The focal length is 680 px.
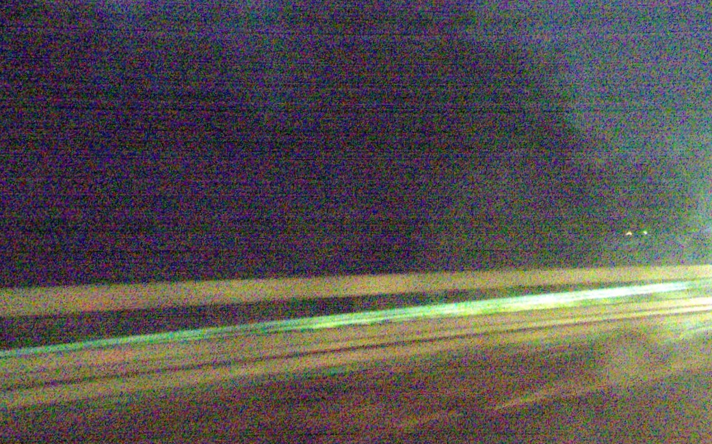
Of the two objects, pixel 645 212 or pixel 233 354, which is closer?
pixel 233 354

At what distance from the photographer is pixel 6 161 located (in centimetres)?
2975

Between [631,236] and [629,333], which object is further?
[631,236]

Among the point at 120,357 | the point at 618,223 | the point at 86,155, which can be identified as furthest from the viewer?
the point at 86,155

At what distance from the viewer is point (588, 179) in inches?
1540

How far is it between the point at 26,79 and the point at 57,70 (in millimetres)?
3376

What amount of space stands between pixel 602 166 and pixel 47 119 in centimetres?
2889

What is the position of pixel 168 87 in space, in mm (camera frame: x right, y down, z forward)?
(-10491, -7372, 40454)

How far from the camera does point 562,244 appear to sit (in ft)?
131

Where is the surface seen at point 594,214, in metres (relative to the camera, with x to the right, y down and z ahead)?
(13.11, -0.42, 36.02)

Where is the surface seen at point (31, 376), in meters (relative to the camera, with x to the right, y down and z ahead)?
(-8.33, 3.89, 18.79)

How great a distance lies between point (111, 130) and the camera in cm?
4282

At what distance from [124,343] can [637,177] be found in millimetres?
27331

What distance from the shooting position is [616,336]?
6.86m

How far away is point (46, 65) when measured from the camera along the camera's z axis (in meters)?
36.7

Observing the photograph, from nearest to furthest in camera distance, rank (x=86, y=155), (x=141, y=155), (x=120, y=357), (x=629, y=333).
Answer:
(x=629, y=333), (x=120, y=357), (x=141, y=155), (x=86, y=155)

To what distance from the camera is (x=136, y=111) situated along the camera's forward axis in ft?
155

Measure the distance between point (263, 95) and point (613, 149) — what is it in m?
23.8

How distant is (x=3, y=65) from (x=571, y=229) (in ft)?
102

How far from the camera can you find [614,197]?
37.8 m

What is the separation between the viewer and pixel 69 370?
1893 centimetres

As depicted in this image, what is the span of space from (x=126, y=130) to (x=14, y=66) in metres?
12.1

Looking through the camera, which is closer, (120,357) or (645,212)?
(120,357)
